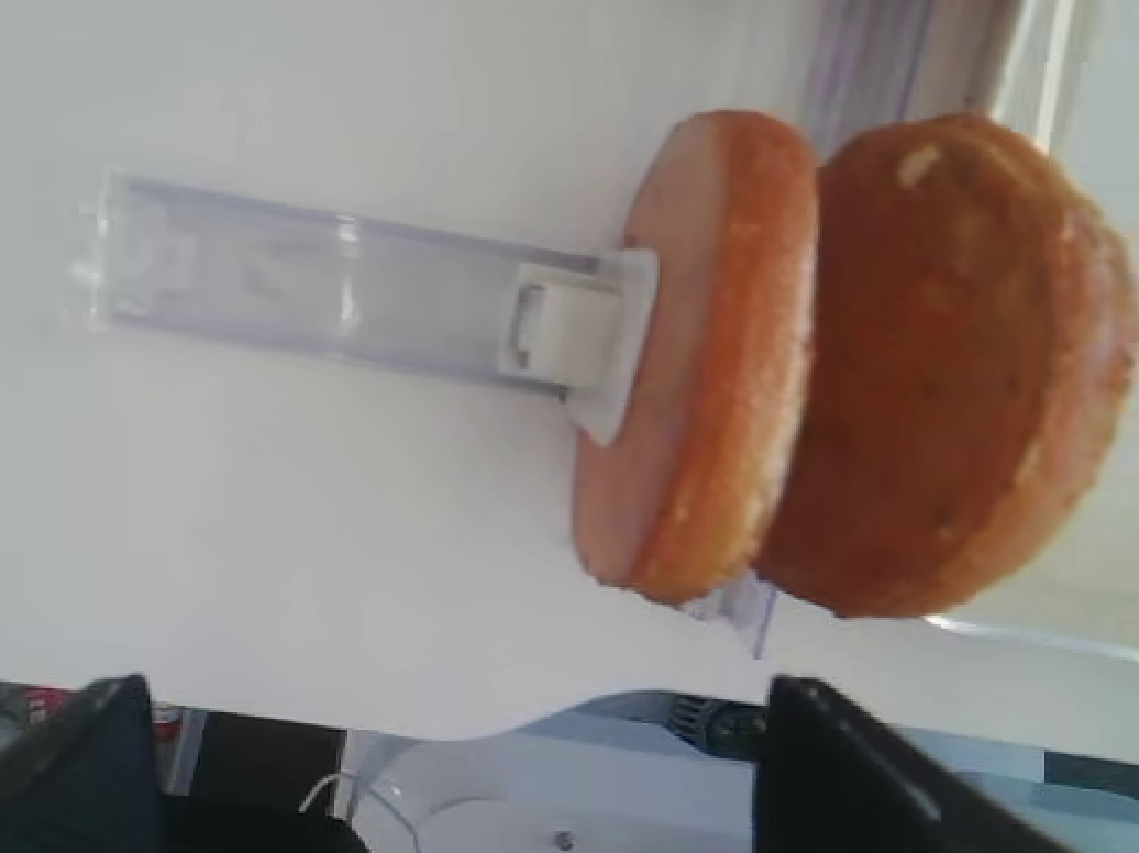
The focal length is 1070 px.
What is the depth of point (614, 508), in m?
0.20
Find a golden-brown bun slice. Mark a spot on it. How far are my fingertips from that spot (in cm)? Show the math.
Where the fingertips would meet: pixel (460, 718), depth ≈ 12.1 cm
Golden-brown bun slice: pixel (972, 300), depth ≈ 18.0 cm
Ahead = object depth - fingertip depth = 18.0 - 12.1 = 5.9 cm
Right of the fingertips ≈ 8.5 cm
Down from the fingertips ≈ -5.6 cm
Distance = √(ahead² + right² + down²) = √(5.9² + 8.5² + (-5.6)²) = 11.8 cm
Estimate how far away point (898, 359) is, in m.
0.19
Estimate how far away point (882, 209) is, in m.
0.20
